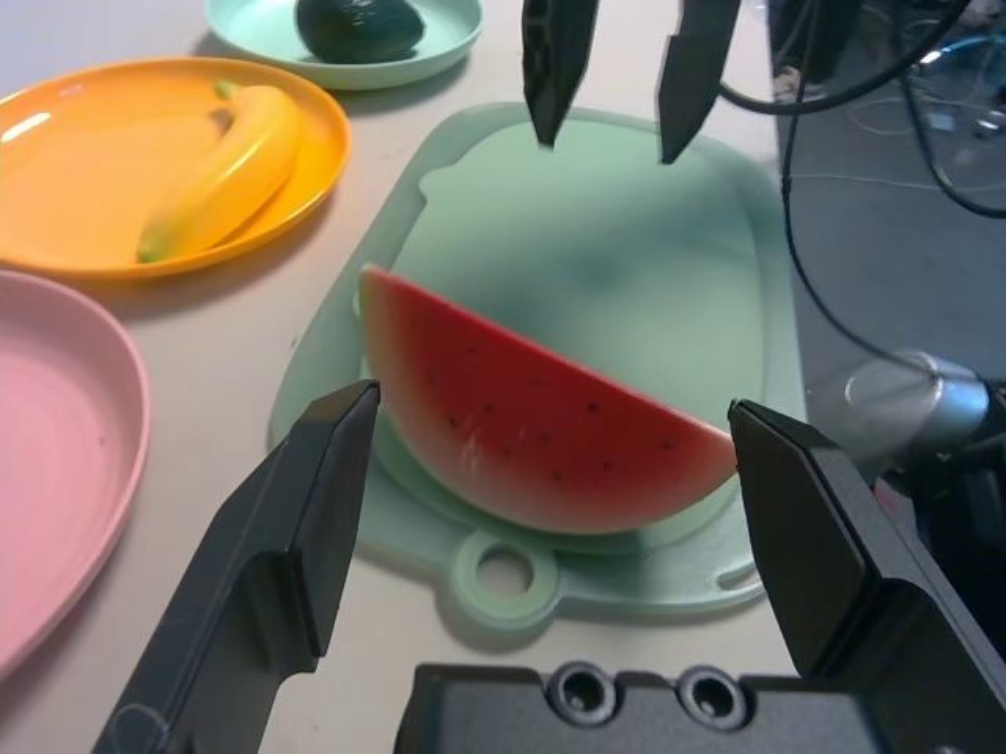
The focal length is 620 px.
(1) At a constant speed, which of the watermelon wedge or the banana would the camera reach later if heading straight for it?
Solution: the banana
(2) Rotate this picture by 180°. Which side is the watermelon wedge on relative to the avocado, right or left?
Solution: left
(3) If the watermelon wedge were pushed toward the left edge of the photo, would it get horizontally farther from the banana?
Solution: no
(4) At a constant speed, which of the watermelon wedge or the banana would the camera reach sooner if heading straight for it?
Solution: the watermelon wedge
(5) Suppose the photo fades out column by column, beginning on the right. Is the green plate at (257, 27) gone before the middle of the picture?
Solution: no
